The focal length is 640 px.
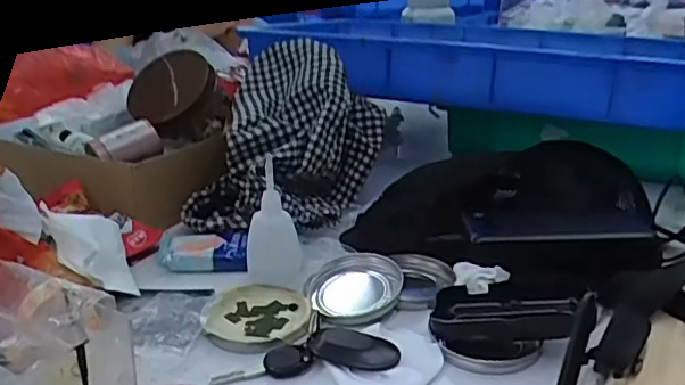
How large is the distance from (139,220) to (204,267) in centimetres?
10.5

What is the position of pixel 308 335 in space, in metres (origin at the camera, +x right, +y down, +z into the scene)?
(-0.024, 0.102, 0.459)

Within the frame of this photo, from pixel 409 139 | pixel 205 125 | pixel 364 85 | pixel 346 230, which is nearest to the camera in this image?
pixel 346 230

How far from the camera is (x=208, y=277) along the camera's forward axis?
55.7 cm

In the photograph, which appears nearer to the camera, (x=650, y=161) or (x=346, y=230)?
(x=346, y=230)

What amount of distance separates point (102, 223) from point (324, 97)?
25.2cm

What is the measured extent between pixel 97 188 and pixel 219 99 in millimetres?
171

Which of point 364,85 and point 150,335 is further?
point 364,85

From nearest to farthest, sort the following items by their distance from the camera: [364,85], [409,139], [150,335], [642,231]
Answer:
1. [150,335]
2. [642,231]
3. [364,85]
4. [409,139]

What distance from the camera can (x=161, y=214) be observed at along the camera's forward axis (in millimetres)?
620

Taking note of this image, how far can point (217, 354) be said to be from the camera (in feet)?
1.452

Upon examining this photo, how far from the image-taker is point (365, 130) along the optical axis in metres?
0.685

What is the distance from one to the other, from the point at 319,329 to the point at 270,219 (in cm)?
10.6

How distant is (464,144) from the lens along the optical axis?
2.596 ft

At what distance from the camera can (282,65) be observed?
0.727 meters

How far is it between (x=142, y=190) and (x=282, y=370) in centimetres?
26.5

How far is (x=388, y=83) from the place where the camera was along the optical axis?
77.4 centimetres

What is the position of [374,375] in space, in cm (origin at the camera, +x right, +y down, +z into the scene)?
(2.1, 11.9, 41.7)

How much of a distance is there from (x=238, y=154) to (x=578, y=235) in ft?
1.051

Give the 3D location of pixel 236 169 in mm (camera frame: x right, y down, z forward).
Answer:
(-106, -23, 638)

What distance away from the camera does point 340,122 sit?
2.148 ft

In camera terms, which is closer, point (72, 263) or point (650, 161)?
point (72, 263)

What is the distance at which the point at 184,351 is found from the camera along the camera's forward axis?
440mm
